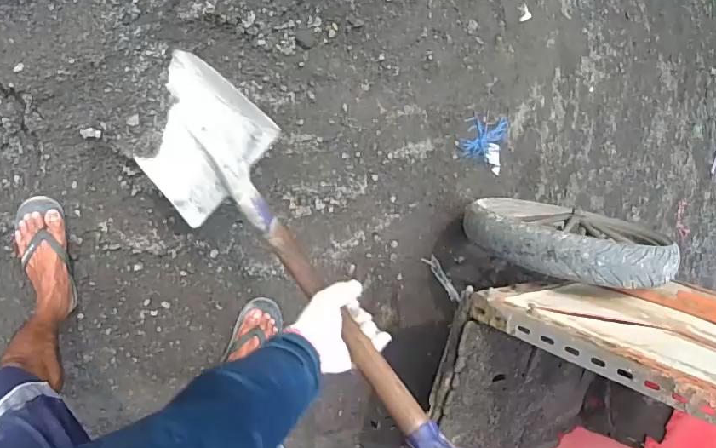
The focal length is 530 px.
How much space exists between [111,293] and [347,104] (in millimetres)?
668

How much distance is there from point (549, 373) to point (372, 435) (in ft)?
1.664

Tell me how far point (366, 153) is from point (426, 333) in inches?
19.46

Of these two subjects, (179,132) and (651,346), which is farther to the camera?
(179,132)

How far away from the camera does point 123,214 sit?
973mm

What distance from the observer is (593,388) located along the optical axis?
4.574 feet

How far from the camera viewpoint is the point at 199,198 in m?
0.881

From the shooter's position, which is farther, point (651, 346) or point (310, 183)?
point (310, 183)

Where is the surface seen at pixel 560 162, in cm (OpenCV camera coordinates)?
(60.9, -16.6, 146.9)

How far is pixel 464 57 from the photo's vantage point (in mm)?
1284

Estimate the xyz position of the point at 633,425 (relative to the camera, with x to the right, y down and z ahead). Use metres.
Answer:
(0.843, 0.590, 1.315)

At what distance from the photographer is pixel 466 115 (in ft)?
4.247

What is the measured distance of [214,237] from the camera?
1085mm

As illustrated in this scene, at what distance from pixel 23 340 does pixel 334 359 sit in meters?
0.484

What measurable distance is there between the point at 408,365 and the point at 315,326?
756 mm

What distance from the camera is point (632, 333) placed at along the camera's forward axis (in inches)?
30.78

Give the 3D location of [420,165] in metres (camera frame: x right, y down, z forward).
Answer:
(0.154, -0.139, 1.277)

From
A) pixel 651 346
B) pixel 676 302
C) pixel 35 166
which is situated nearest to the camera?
pixel 651 346

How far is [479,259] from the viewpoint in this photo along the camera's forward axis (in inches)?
55.32

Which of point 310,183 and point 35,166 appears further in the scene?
point 310,183

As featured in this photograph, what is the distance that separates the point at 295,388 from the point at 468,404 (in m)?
0.554

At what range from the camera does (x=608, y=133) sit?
5.016 feet

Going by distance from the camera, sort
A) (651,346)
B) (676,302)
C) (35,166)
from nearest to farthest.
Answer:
(651,346), (35,166), (676,302)
